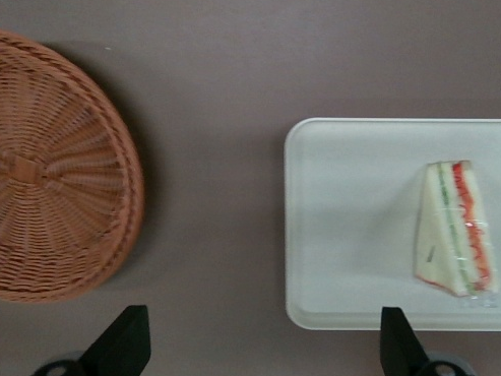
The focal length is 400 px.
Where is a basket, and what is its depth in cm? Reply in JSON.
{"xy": [41, 165], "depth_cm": 44.3}
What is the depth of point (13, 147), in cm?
44.0
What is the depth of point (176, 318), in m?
0.509
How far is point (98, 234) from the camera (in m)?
0.454
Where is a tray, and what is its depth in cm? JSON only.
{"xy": [347, 232], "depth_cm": 46.8}
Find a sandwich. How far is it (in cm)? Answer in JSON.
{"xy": [456, 230], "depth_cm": 39.1}
